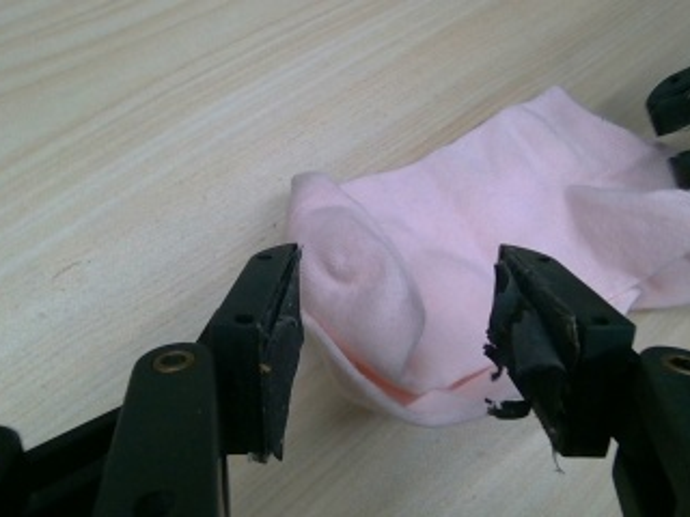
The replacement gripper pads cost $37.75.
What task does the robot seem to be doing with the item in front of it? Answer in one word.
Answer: Folding
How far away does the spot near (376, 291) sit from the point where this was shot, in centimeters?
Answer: Approximately 11.8 cm.
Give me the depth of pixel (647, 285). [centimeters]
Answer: About 17.1 cm.
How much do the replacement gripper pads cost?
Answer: The replacement gripper pads cost $37.75.
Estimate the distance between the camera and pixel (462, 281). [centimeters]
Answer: Depth: 15.9 cm.
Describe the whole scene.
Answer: A piece of light pink fabric lies crumpled and partly folded on a pale wood-grain surface. Two black gripper fingers reach in from the bottom of the view, and the one on the right looks worn. Part of another black gripper shows at the right edge, by the far end of the fabric.
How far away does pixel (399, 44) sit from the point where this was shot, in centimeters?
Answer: Approximately 20.5 cm.
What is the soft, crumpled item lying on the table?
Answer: A piece of pink fabric
